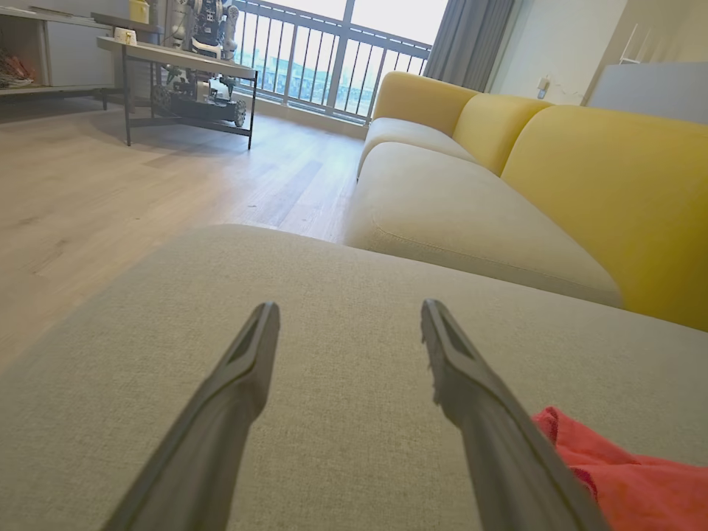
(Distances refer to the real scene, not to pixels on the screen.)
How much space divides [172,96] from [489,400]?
10.078ft

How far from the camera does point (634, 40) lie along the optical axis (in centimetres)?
159.6

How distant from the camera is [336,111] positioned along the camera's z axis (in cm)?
393.6

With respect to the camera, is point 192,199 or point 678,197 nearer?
point 678,197

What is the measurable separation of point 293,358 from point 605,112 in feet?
4.32

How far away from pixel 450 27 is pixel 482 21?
276 millimetres

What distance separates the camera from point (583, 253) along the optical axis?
2.762ft

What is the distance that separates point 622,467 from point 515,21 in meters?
3.79

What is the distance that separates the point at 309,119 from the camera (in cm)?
378.1

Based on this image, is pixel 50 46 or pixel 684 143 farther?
pixel 50 46

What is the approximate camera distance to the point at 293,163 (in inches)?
91.39

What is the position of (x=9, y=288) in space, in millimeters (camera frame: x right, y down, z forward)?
(-805, 53, 801)

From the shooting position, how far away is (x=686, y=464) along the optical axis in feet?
0.87

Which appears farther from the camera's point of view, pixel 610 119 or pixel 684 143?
pixel 610 119

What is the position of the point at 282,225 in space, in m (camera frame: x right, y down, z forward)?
(-0.284, -0.160, 1.452)

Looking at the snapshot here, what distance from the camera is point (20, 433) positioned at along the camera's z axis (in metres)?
0.19

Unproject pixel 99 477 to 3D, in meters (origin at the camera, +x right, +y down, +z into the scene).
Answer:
(-0.135, 0.113, 0.179)

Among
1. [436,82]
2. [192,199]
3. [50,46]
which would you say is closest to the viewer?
[192,199]

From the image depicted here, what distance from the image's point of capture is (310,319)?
1.072 feet

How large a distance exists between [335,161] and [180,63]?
3.778ft

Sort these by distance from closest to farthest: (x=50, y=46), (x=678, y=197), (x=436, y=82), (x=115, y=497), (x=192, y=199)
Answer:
(x=115, y=497) < (x=678, y=197) < (x=192, y=199) < (x=50, y=46) < (x=436, y=82)

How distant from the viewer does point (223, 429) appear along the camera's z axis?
0.07 m

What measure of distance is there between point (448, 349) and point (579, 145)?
1.31 metres
